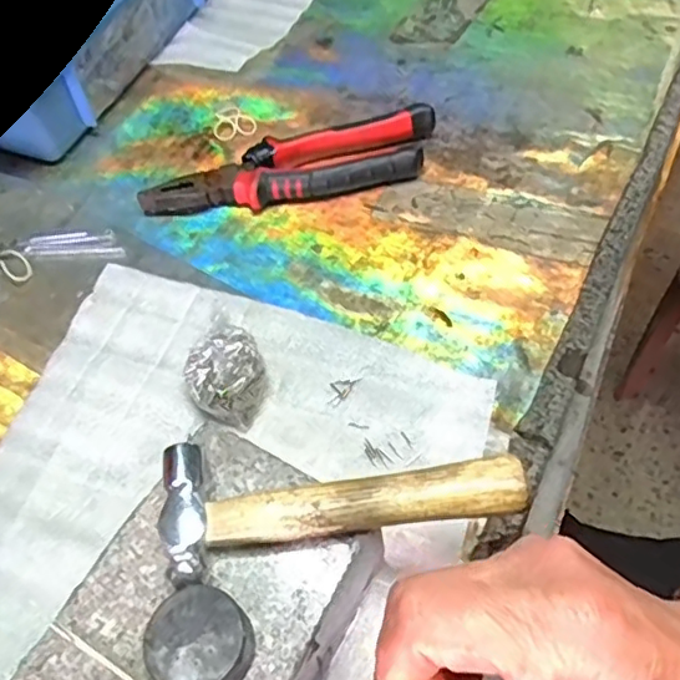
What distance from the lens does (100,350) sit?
43.4 cm

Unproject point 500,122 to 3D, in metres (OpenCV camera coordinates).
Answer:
(0.122, -0.166, 0.532)

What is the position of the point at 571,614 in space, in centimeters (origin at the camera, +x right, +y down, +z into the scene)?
(5.9, 7.0, 17.7)

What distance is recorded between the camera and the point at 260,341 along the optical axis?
42.8 centimetres

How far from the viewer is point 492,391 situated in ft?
1.292

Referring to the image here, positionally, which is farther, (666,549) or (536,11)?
(536,11)

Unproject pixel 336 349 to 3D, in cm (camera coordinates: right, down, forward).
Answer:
(-0.2, 0.6, 42.1)

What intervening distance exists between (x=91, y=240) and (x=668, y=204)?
1075 mm

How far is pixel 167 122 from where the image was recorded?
558 mm

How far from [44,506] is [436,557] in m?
0.210

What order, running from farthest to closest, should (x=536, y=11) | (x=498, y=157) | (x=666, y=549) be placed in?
(x=536, y=11), (x=498, y=157), (x=666, y=549)

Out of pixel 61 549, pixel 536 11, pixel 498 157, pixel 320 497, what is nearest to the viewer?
pixel 320 497

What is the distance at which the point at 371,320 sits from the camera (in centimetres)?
43.2

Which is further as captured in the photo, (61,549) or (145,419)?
(145,419)

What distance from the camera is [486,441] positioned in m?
0.376

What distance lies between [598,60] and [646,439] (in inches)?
23.41

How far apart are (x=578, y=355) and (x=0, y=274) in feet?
1.243

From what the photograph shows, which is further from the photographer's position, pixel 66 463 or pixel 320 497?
pixel 66 463

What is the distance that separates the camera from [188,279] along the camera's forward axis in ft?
1.531

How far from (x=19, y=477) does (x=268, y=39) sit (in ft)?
1.377

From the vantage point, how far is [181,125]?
1.822 ft

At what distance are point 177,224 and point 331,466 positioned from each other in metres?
0.219

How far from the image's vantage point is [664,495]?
0.932m
